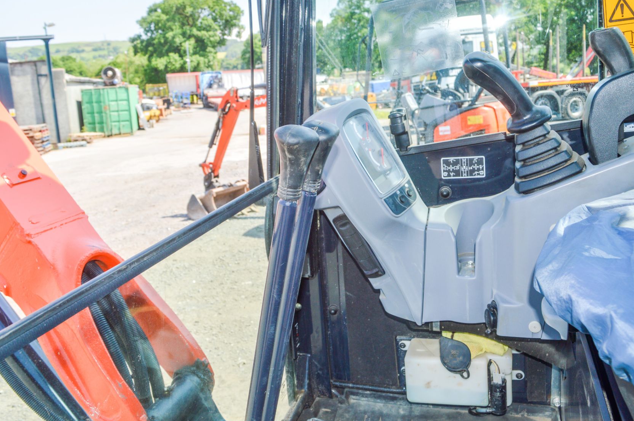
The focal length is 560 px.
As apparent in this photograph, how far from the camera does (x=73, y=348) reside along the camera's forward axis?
151 cm

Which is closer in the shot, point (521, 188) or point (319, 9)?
point (521, 188)

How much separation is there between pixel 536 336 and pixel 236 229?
517 cm

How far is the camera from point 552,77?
1981mm

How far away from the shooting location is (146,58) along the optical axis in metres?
55.2

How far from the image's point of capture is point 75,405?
148 centimetres

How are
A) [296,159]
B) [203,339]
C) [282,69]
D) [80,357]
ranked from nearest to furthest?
1. [296,159]
2. [80,357]
3. [282,69]
4. [203,339]

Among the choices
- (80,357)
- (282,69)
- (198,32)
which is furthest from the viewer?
(198,32)

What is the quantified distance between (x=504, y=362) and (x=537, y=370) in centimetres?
16

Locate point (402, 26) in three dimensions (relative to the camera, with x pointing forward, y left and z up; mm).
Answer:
(1960, -301, 648)

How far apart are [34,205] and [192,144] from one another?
1419cm

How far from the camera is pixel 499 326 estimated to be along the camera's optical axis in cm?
161

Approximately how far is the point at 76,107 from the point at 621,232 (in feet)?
65.9

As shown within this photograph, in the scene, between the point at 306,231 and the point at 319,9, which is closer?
the point at 306,231

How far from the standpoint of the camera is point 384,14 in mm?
1991

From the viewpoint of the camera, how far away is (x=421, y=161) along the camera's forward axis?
2.09 meters

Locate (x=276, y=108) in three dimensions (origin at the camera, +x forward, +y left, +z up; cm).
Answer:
(184, 13, 33)

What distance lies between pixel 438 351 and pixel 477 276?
1.41 ft

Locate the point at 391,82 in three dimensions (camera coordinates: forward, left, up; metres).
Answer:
(2.14, -0.29, 0.49)

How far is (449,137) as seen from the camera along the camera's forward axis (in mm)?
2158

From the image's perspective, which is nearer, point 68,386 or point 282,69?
point 68,386

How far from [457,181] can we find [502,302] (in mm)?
591

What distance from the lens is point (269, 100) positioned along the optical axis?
1848 mm
